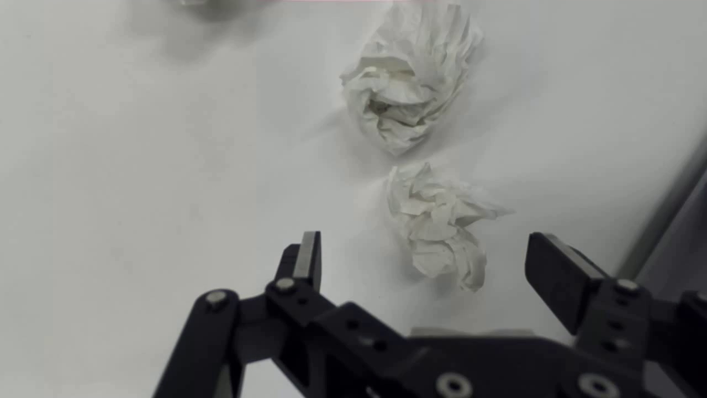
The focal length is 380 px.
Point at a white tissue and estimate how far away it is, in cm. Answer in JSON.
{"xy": [404, 82], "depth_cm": 13.7}
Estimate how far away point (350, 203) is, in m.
0.195
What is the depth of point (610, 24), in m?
0.176
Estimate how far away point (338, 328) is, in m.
0.089
